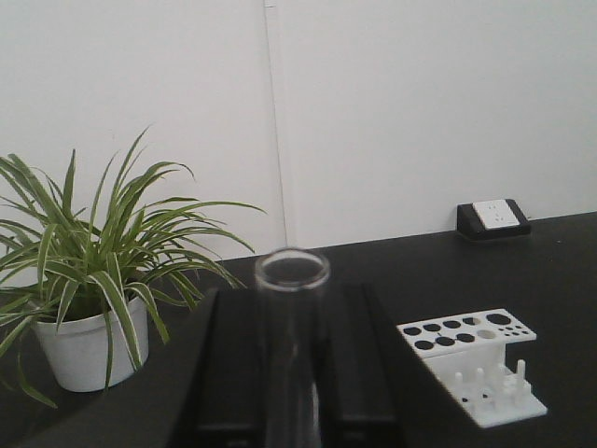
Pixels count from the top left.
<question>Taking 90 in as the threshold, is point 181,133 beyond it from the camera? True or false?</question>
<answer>False.</answer>
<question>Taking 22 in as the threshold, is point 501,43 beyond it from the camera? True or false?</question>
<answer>True.</answer>
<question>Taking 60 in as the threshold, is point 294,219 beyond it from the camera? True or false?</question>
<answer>False.</answer>
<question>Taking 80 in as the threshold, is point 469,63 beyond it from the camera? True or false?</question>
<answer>False.</answer>
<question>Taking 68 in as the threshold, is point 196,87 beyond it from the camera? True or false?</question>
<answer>False.</answer>
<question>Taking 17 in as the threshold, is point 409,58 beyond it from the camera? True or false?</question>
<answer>True.</answer>
